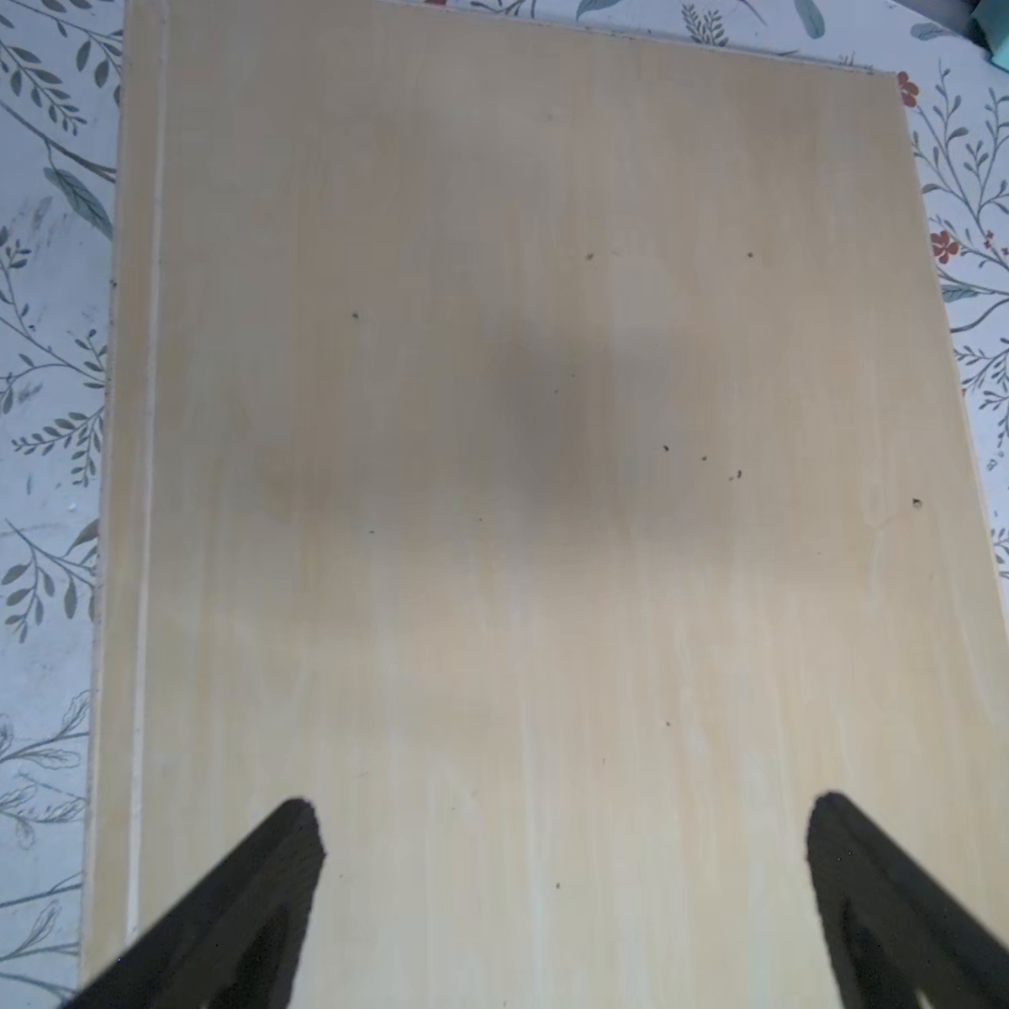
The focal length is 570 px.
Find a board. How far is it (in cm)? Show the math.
Position in the image: (552, 576)
Opposite edges: (103, 504), (981, 504)
Span in pixels = 981 - 103 = 878 px
Actual span: about 29.8 cm
Depth = focal length * actual span / span in pixels = 570 * 29.8 / 878 = 19.3 cm
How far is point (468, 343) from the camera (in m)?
0.190
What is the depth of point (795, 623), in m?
0.198
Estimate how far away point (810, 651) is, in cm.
19.7
